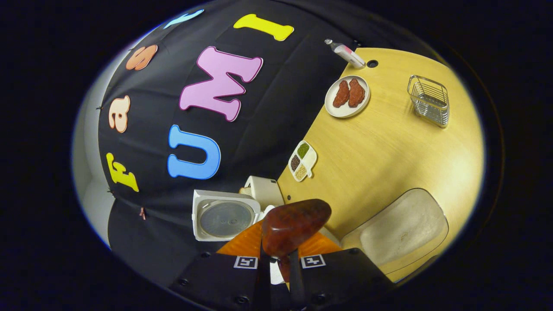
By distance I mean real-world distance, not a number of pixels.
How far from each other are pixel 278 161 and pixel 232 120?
355 mm

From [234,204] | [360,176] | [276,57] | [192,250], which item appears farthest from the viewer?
[192,250]

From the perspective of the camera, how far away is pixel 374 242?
0.220 meters

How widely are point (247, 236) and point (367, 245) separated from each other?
34.6 cm

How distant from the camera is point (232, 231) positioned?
0.413 m

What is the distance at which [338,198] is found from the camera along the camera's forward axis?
1.296 ft

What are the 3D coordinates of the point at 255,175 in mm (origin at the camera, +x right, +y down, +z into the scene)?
(-125, 109, 793)

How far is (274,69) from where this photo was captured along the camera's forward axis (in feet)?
1.733

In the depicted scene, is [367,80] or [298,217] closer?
[298,217]

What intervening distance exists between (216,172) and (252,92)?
1.681 ft

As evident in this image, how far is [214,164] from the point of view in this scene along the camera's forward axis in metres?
0.692

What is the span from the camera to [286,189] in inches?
26.86

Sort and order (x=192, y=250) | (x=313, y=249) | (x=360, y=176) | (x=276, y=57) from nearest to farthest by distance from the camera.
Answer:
(x=313, y=249) → (x=360, y=176) → (x=276, y=57) → (x=192, y=250)

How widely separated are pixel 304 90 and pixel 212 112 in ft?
1.533

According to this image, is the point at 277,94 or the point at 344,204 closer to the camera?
the point at 344,204

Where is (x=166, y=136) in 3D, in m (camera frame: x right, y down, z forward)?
(-0.574, -0.133, 0.544)

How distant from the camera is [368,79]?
35.1 centimetres

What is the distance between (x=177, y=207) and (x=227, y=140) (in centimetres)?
67.2

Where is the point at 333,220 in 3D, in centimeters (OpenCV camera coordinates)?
(18.1, 22.4, 37.9)

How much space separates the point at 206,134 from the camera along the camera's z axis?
0.609 m

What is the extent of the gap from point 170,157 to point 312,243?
80.4 cm

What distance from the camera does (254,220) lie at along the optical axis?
442 millimetres

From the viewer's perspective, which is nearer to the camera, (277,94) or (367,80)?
(367,80)
